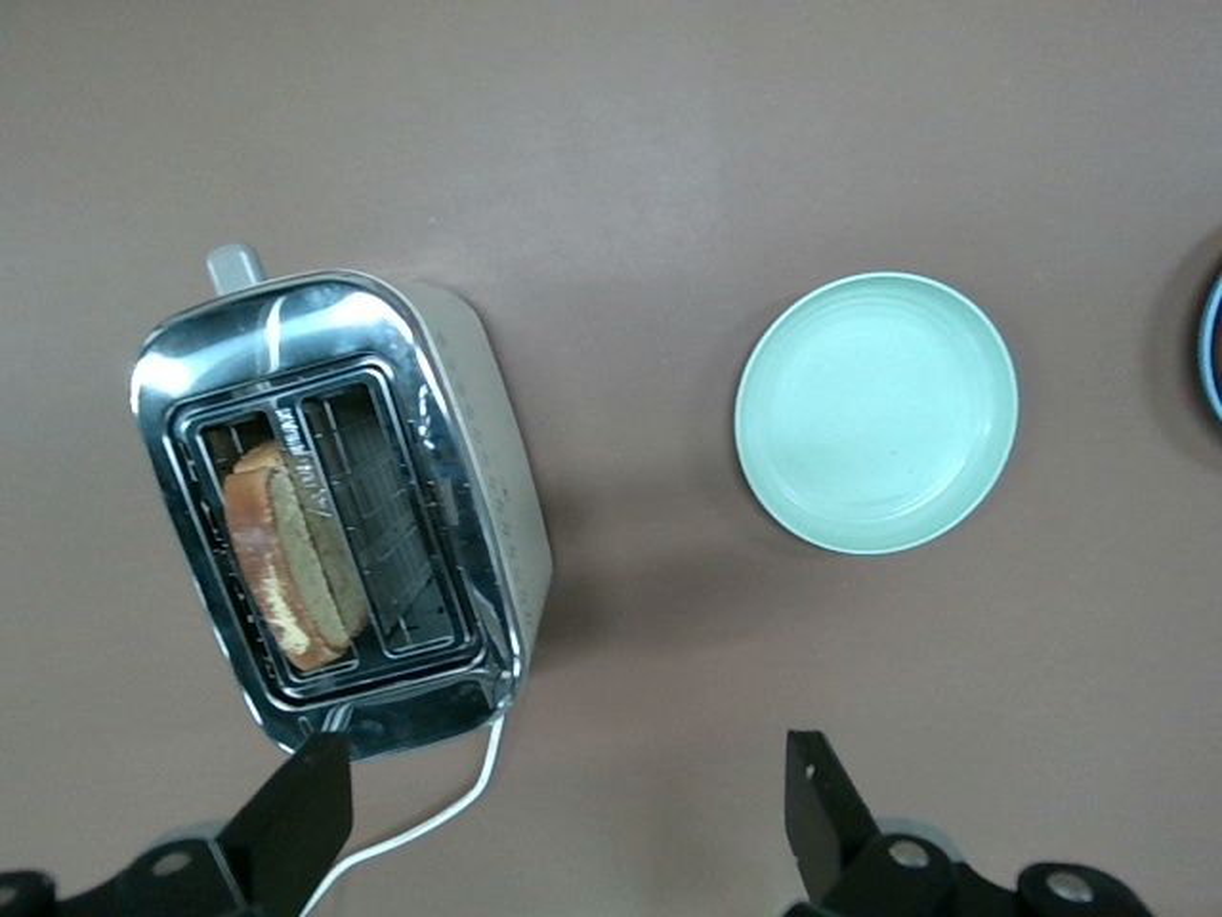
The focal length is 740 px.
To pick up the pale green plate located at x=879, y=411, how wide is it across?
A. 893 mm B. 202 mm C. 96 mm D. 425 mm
B.
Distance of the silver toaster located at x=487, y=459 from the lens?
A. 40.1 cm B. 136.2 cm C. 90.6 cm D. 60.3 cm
A.
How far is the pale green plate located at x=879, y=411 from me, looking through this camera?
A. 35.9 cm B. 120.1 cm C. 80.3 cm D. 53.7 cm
D.
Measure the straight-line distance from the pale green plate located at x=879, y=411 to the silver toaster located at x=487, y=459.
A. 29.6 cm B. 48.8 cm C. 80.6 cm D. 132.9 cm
A.
